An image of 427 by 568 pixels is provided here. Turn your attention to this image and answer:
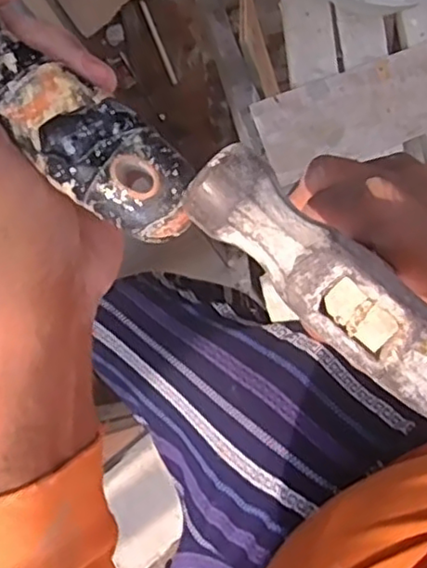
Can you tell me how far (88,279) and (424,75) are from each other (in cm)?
54.5

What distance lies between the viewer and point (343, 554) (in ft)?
1.30

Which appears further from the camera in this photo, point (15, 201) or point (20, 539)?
point (20, 539)

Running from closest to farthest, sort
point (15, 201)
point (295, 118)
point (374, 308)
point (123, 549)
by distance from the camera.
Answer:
point (374, 308), point (15, 201), point (295, 118), point (123, 549)

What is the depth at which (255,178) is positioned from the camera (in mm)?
171

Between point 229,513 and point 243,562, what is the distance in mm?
39

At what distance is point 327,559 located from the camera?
0.40 metres

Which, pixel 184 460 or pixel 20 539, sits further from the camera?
pixel 184 460

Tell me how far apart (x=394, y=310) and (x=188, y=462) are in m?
0.50

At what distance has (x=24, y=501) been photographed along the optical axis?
0.798ft

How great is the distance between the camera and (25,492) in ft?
0.80

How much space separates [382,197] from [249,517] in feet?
1.42

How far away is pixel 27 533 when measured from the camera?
245 mm

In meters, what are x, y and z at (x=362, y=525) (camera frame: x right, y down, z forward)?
(0.093, 0.144, 0.403)

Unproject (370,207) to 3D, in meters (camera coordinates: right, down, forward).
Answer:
(0.055, -0.027, 0.211)

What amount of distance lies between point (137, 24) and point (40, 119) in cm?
223.9

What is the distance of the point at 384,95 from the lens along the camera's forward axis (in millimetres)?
655

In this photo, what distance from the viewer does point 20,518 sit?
0.797ft

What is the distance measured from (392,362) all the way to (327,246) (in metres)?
0.04

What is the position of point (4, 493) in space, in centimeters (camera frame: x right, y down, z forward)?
(-6.7, 6.6, 23.9)

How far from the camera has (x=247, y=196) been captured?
170 millimetres

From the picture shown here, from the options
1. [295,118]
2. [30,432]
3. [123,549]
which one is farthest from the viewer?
[123,549]
